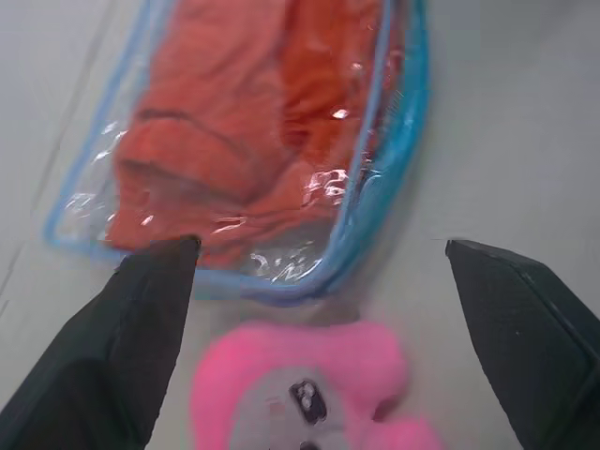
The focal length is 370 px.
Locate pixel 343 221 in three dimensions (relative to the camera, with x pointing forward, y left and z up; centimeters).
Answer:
(15.9, -1.9, 0.2)

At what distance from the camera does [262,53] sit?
195mm

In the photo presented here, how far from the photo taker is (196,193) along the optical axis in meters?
0.186

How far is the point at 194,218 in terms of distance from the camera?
0.187m

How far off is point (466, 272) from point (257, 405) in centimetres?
8.9

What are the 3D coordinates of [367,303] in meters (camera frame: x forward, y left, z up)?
(0.172, -0.032, -0.035)

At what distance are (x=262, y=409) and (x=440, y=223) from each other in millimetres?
111

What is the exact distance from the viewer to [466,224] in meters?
0.167

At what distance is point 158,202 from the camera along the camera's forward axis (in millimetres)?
192

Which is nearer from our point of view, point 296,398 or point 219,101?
point 296,398

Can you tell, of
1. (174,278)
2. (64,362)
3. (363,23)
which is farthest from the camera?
(363,23)

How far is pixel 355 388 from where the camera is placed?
141mm

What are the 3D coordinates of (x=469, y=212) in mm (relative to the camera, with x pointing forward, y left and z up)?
(168, -78, 7)

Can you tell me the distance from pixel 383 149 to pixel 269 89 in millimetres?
69

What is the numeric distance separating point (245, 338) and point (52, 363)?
0.097 meters

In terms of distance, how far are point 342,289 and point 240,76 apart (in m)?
0.124

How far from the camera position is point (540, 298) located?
66 millimetres

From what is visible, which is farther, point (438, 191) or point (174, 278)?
point (438, 191)

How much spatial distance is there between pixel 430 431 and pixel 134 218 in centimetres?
17.1

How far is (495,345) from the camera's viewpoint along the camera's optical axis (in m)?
0.078

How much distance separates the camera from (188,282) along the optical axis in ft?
0.294

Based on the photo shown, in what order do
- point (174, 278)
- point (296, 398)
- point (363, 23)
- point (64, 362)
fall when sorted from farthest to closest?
point (363, 23), point (296, 398), point (174, 278), point (64, 362)

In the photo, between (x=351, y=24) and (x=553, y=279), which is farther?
(x=351, y=24)
